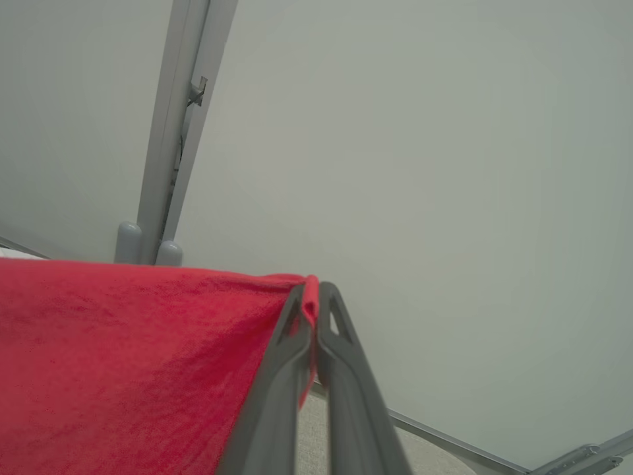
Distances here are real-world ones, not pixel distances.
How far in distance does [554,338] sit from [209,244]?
61.0 cm

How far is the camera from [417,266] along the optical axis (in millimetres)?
511

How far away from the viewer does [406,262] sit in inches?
20.15

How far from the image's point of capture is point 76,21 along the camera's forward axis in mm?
401

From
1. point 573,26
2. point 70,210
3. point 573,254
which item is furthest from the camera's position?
point 70,210

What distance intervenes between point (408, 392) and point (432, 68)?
592 millimetres

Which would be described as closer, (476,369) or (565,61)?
(565,61)

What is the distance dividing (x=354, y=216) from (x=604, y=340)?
0.478 meters

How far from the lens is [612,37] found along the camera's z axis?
345 mm

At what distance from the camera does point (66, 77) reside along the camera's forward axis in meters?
0.436

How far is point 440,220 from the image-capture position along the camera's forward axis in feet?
1.544

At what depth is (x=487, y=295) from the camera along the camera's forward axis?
1.710 feet

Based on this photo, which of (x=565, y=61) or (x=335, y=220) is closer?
(x=565, y=61)

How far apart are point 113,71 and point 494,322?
680mm

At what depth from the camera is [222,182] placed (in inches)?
19.22

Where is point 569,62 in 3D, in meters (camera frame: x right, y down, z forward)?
(0.273, -0.189, 0.361)

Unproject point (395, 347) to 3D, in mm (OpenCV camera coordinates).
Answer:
(149, 208, 604)
